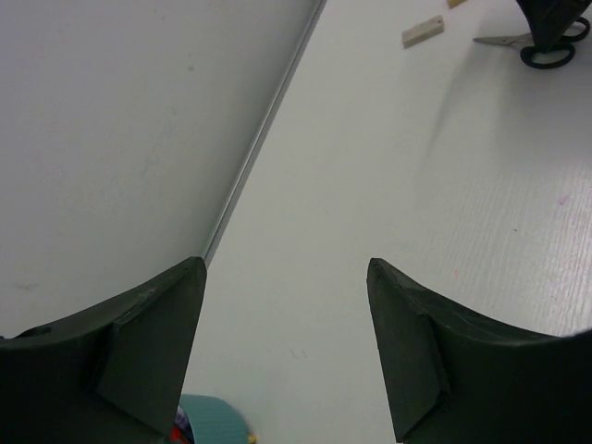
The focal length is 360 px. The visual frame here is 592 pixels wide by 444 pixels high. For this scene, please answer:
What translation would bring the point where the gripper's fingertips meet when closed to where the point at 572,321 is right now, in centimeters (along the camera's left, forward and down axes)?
(-22.1, 13.1, 5.8)

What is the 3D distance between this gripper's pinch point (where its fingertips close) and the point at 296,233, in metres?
0.340

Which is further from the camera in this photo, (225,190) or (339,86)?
(225,190)

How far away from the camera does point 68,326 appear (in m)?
0.080

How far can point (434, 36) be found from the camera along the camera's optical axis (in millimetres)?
473

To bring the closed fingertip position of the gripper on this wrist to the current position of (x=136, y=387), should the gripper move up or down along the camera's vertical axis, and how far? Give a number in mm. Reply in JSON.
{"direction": "down", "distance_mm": 24}

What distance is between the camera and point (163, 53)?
1.792ft

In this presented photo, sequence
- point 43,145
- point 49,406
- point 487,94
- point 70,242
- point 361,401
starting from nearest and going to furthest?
point 49,406 < point 361,401 < point 487,94 < point 43,145 < point 70,242

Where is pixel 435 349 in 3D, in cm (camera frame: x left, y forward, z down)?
(-3.0, 7.8, 2.6)

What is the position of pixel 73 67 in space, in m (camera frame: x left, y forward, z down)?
(0.297, 0.471, -0.209)

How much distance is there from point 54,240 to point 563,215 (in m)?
0.592

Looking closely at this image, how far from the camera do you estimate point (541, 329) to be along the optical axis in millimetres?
291

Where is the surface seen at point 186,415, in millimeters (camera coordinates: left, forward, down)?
(112, 359, 189)

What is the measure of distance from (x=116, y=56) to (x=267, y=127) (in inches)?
10.07

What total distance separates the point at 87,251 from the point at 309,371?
362mm

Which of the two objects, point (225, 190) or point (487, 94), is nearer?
point (487, 94)

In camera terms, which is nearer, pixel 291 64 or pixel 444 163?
pixel 444 163

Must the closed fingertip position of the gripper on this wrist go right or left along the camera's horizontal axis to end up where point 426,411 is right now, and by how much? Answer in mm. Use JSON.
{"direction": "right", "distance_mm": 36}

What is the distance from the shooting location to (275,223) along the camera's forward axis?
1.714 ft

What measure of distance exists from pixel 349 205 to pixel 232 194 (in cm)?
26.1

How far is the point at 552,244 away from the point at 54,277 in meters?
0.591

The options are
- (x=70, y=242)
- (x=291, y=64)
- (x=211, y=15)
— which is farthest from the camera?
(x=291, y=64)

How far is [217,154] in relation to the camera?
0.639m

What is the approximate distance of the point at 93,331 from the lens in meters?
0.074

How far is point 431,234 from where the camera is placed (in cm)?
37.6

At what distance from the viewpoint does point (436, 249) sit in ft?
1.207

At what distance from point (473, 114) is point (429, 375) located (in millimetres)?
390
